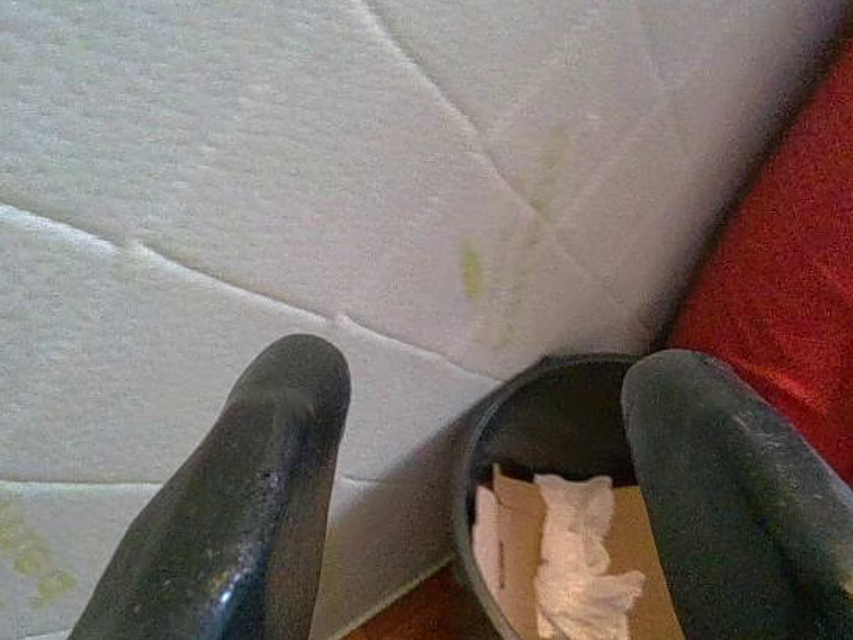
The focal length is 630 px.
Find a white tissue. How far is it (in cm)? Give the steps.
Location: (583, 603)
Opposite edges: (537, 575), (642, 575)
Span in the image = 642 − 537 = 105 px
Actual span ≈ 8.5 cm
Depth = focal length × actual span / span in the image = 630 × 8.5 / 105 = 51.0 cm
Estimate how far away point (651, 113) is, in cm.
38.4
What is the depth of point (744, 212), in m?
0.478
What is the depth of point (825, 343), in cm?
48.9
